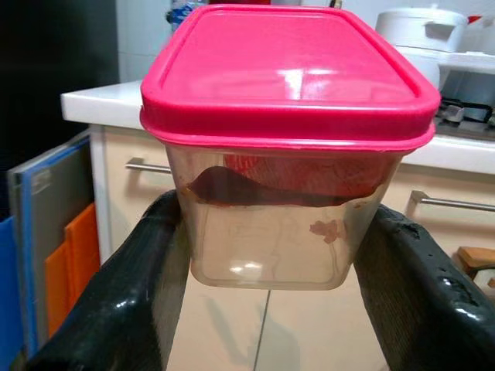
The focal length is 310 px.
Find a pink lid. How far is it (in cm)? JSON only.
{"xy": [246, 76], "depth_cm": 6.7}
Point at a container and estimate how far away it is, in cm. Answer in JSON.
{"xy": [286, 124], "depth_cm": 5.7}
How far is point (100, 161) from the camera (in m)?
0.458
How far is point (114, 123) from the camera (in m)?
0.431
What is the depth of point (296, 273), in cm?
9.9
